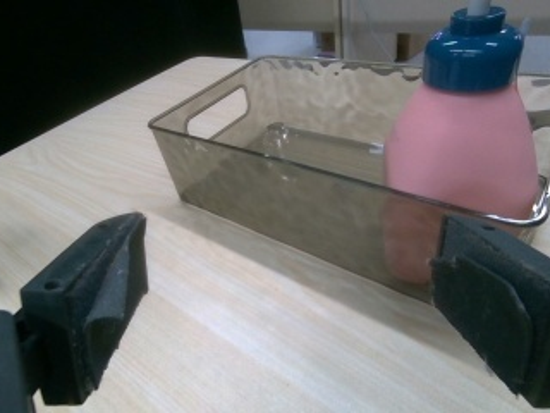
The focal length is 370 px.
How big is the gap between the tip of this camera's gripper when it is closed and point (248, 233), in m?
0.18

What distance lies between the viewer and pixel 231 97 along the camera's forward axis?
500 millimetres

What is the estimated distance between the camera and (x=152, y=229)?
0.31 m

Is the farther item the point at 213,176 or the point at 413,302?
the point at 213,176

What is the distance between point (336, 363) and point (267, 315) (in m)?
0.05

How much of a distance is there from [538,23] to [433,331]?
4.949 ft

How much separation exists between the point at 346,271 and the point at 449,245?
159mm

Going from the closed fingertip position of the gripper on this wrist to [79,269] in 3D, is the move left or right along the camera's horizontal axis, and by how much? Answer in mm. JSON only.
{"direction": "left", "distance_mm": 38}

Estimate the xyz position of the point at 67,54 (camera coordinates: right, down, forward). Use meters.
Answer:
(-0.487, -0.358, 0.845)

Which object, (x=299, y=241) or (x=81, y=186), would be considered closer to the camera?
(x=299, y=241)

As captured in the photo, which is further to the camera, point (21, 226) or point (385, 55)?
point (385, 55)

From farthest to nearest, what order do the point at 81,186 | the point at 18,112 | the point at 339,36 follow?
1. the point at 339,36
2. the point at 18,112
3. the point at 81,186

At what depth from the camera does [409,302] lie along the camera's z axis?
224 mm

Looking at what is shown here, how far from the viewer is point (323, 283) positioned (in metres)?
0.24

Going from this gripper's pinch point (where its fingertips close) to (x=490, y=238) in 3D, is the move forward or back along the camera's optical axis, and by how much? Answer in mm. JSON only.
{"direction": "back", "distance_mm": 30}

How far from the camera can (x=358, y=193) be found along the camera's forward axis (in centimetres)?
19.4

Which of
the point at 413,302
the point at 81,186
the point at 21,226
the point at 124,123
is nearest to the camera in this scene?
the point at 413,302

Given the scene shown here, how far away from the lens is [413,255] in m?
0.20

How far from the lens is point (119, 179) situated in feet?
1.26

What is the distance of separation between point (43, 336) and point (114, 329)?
0.55 inches

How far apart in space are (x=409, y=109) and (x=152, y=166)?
0.945ft

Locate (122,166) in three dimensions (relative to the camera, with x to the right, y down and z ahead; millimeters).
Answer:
(-168, -45, 404)

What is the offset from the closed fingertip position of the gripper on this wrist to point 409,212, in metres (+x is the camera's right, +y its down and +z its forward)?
(0.062, -0.004, 0.069)

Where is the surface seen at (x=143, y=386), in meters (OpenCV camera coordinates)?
(-0.075, 0.102, 0.207)

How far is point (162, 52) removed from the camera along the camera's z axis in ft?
3.74

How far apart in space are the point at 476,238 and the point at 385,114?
10.71 inches

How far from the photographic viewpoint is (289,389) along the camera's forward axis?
195mm
